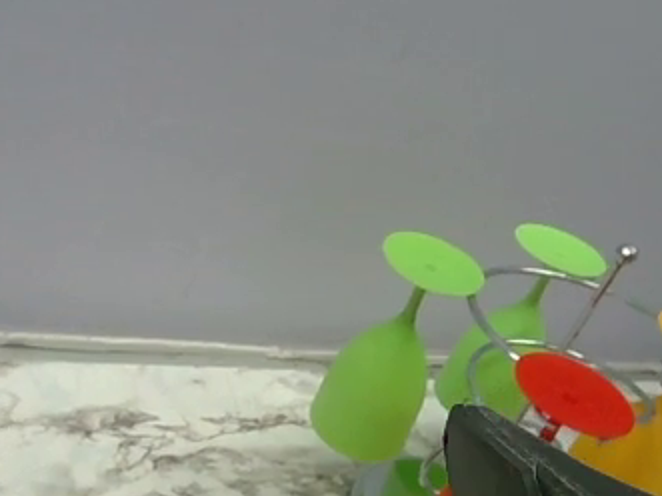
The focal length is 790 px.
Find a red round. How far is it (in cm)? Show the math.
Pixel: (565, 391)
Edge pixels: (517, 372), (634, 419)
Apparent size = √((634 − 517)² + (419 − 372)²) = 126 px
Physical size ≈ 7.2 cm
Depth = focal length × physical size ÷ apparent size = 790 × 7.2 ÷ 126 = 45.1 cm
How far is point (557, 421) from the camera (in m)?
0.440
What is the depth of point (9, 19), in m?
0.568
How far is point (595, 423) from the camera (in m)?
0.448
